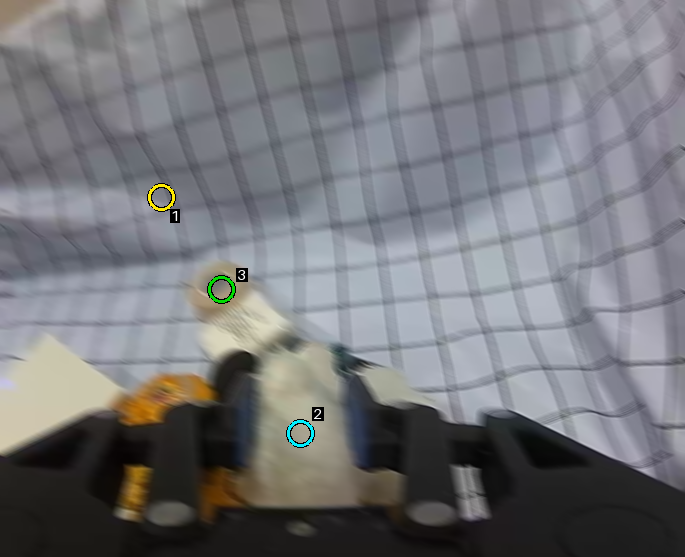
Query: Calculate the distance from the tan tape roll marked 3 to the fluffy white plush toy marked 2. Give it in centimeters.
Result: 24.1
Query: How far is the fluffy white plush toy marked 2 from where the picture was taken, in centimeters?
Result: 10.7
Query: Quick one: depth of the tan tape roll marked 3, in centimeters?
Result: 33.2
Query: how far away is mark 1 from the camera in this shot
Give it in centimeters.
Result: 35.1
